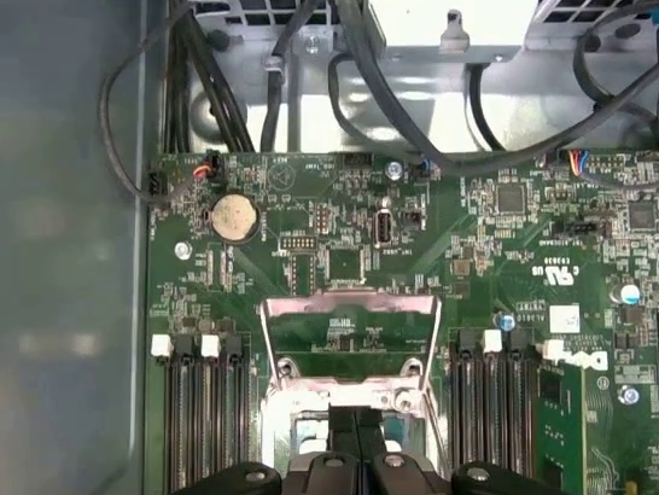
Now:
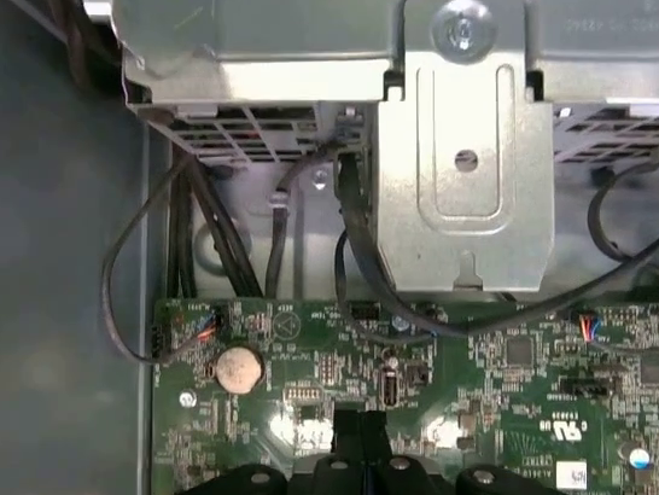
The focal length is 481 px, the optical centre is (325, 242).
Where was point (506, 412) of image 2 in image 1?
[499, 258]
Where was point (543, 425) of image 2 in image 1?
[536, 271]
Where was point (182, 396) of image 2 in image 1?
[178, 247]
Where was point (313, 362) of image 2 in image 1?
[307, 212]
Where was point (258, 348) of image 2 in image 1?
[254, 199]
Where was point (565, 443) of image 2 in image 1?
[558, 288]
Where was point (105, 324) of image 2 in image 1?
[103, 144]
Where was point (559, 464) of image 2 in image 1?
[552, 308]
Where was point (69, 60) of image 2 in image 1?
out of view
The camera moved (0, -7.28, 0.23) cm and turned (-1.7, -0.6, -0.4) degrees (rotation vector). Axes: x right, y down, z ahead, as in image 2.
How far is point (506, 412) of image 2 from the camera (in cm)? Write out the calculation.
Same point in image 1: (499, 258)
Lens distortion: small
Without the rotation = (499, 258) rotated by (1.7, 0.6, 0.4) degrees = (505, 245)
Parallax in y = 245 - 412 = -167 px
Pixels from centre = 245 - 242 = 3 px
Depth = (focal length × move down - pixels from centre × move ahead) / parallax = (481 × (-7.28) - 3 × 0.23) / (-167) = (-3501.68 - 0.69) / (-167) = -3502.37 / (-167) = 21.0 cm
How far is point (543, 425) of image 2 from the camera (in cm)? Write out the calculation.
Same point in image 1: (536, 271)
Lens distortion: small
Without the rotation = (536, 271) rotated by (1.7, 0.6, 0.4) degrees = (542, 258)
Parallax in y = 258 - 425 = -167 px
Pixels from centre = 258 - 242 = 16 px
Depth = (focal length × move down - pixels from centre × move ahead) / parallax = (481 × (-7.28) - 16 × 0.23) / (-167) = (-3501.68 - 3.68) / (-167) = -3505.36 / (-167) = 21.0 cm
